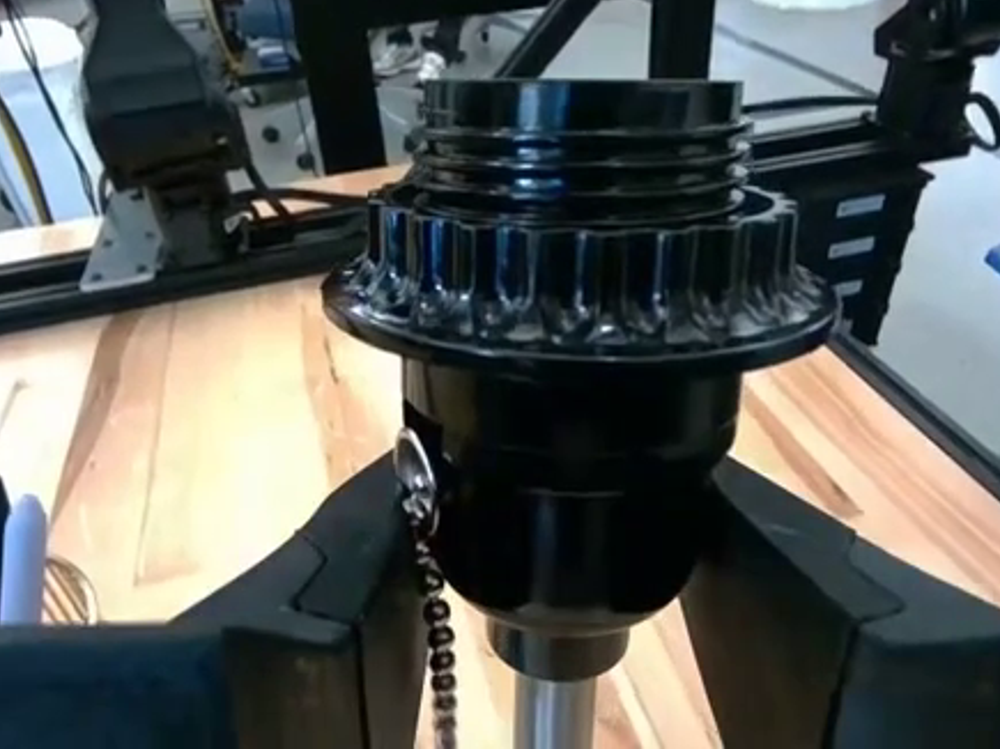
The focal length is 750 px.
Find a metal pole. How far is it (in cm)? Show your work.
Pixel: (552, 704)
Edges: (516, 711), (594, 711)
Size in the image = 594 - 516 = 78 px
Actual size ≈ 1.1 cm
Depth = focal length · actual size / size in the image = 750 · 1.1 / 78 = 10.6 cm
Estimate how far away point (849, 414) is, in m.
0.387
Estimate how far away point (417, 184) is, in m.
0.085
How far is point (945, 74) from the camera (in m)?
0.596
